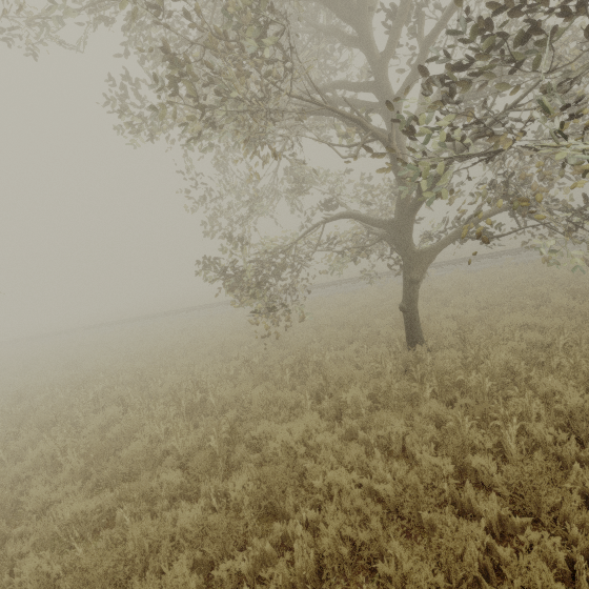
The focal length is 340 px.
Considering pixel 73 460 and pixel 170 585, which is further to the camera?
pixel 73 460

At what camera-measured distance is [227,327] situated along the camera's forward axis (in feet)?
57.1

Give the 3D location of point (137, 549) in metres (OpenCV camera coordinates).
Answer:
(-1.84, 2.98, 3.86)

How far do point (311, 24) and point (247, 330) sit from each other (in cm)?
1137

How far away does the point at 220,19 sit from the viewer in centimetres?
887

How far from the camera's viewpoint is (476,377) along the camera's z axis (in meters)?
6.37

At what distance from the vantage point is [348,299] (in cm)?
1982

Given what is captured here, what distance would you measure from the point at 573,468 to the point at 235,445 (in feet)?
16.2

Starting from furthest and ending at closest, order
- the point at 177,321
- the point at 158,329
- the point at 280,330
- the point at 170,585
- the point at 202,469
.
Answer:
the point at 177,321
the point at 158,329
the point at 280,330
the point at 202,469
the point at 170,585

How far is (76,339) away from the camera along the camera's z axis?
2551 cm

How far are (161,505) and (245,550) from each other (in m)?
1.80

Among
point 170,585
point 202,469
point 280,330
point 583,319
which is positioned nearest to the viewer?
point 170,585

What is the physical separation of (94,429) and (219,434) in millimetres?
3970

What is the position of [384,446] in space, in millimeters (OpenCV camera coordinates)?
(1514, 2588, 5794)

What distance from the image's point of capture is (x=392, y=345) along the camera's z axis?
34.2ft

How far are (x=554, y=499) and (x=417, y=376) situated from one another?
3.57 meters

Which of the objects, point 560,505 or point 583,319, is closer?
point 560,505

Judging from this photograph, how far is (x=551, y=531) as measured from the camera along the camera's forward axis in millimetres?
3580

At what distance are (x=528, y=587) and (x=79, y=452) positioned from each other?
286 inches

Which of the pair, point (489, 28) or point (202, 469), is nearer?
point (489, 28)

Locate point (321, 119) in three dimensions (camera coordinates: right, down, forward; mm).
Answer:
(935, -6265, 12100)

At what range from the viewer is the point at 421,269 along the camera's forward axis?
8483 millimetres

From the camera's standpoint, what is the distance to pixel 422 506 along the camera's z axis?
13.5ft
